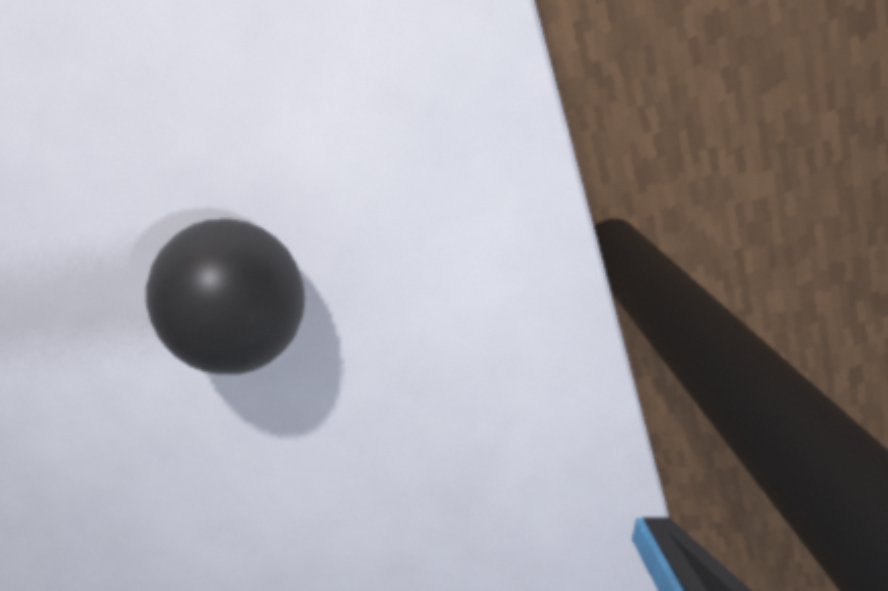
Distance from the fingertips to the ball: 19.0 cm.
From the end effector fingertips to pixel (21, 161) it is 29.7 cm.
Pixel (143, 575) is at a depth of 43.4 cm.
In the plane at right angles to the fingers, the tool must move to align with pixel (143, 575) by 12.9 cm to the left and 25.1 cm down.
